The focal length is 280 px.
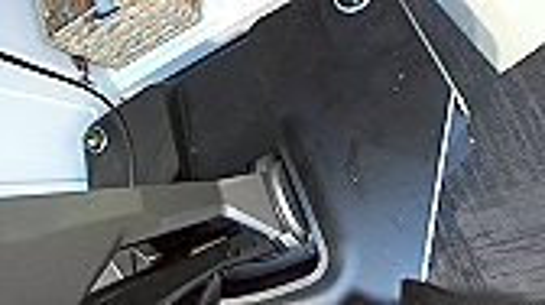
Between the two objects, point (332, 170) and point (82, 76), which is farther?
point (82, 76)

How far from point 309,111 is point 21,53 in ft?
2.171

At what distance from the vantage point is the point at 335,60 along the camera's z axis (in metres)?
0.419

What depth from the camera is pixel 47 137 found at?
59.5cm

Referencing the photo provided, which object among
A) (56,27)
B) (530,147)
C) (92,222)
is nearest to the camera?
(92,222)

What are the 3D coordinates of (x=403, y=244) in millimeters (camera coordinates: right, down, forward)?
(172, 111, 348)

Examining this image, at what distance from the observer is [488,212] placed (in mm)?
582

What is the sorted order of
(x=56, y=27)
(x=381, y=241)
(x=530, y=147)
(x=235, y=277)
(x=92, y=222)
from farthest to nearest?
1. (x=56, y=27)
2. (x=530, y=147)
3. (x=235, y=277)
4. (x=381, y=241)
5. (x=92, y=222)

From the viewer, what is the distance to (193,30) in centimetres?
74.4

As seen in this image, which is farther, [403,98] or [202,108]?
[202,108]

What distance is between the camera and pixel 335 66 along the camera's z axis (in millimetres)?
418

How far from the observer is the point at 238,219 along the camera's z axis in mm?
271

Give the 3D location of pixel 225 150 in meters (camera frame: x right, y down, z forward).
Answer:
(-0.068, -0.007, 0.494)

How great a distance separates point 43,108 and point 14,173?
0.164 m

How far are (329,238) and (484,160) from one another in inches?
17.28

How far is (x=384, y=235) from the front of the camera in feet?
1.173

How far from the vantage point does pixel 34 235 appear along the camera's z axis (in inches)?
4.47

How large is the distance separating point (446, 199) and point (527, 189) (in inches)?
5.70

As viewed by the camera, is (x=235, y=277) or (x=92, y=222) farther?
(x=235, y=277)

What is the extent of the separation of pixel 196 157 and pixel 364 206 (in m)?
0.301

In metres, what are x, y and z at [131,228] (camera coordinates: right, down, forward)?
(-0.075, 0.041, 0.159)

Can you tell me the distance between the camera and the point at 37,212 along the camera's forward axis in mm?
119

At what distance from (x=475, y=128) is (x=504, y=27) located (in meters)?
0.205
